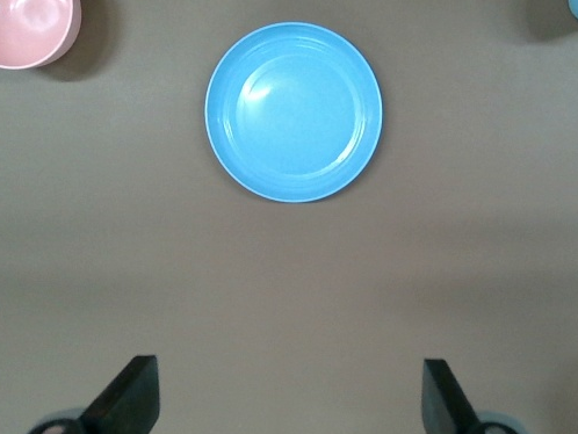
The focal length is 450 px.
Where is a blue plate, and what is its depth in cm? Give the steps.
Location: (294, 110)
Edge pixels: (230, 48), (357, 175)
Apparent size = sqrt((357 - 230)**2 + (175 - 48)**2) = 180 px
True size ~ 20.1 cm
Depth = focal length * true size / apparent size = 450 * 20.1 / 180 = 50.2 cm
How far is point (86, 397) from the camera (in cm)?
59.1
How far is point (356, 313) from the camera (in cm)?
56.5
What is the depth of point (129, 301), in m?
0.567
